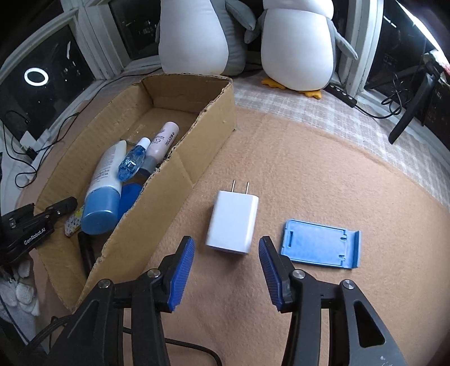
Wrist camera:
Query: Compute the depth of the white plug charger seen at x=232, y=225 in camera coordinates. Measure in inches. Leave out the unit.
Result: 5.1
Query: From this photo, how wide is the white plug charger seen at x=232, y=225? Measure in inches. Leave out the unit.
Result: 1.3
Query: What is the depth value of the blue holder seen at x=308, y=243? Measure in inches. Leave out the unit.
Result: 5.2
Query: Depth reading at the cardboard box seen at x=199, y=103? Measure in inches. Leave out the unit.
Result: 8.0
